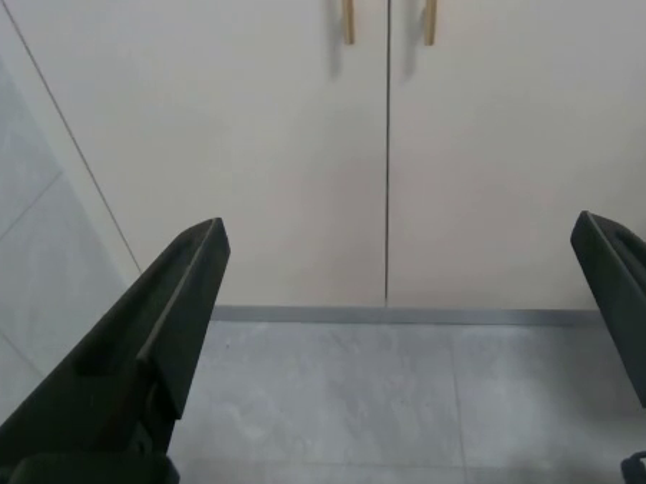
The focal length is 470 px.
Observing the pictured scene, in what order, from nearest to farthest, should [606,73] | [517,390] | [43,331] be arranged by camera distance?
[606,73]
[43,331]
[517,390]

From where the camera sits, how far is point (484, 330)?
3.018 feet

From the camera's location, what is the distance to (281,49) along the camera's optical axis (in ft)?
1.761

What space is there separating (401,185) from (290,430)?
47.7 cm

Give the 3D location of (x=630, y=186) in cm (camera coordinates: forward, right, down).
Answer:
(61.2, 42.8, -7.7)

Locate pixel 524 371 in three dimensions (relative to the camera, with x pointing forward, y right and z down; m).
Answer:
(0.850, 0.383, 0.245)

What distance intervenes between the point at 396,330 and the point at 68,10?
2.386 ft

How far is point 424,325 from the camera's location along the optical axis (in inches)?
37.11

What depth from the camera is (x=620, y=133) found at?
0.560 metres

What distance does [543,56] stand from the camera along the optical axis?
1.668 ft

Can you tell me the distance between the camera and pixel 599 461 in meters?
0.724

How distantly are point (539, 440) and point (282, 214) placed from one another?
1.886ft

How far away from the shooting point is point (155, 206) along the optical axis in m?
0.719

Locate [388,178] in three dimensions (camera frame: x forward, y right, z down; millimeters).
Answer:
(645, 92, -88)

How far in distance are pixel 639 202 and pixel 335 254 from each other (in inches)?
17.96

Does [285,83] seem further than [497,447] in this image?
No

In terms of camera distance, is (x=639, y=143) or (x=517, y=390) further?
(x=517, y=390)

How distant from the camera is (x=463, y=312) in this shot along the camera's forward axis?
0.912 metres

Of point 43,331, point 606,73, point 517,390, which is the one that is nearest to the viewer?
point 606,73

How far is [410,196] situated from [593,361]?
0.523m

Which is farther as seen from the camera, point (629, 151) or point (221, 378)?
point (221, 378)

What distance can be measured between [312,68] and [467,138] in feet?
0.694

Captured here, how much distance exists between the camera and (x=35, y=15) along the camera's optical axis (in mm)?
542
